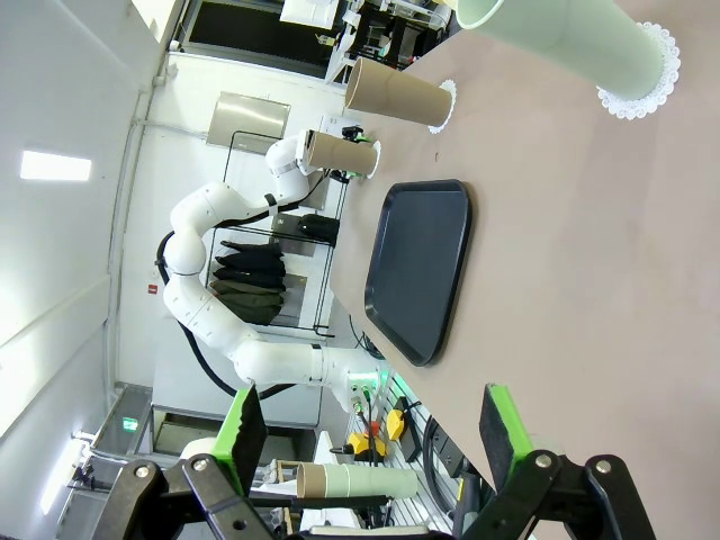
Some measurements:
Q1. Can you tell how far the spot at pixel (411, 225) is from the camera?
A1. Looks like 68.7 centimetres.

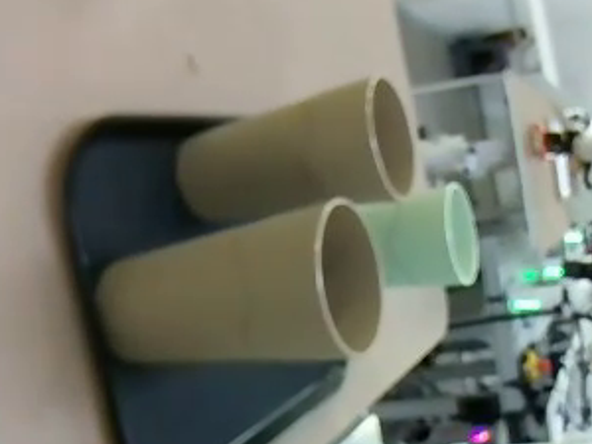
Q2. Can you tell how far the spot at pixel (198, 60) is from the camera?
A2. Looks like 57.5 centimetres.

